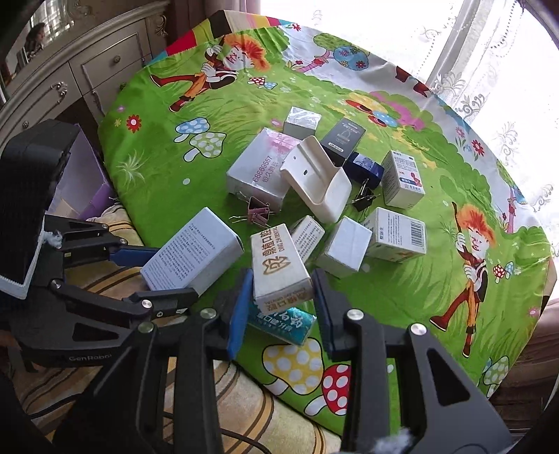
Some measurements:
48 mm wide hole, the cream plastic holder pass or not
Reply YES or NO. NO
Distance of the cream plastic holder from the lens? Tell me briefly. The z-distance from the camera to the cream plastic holder is 235 mm.
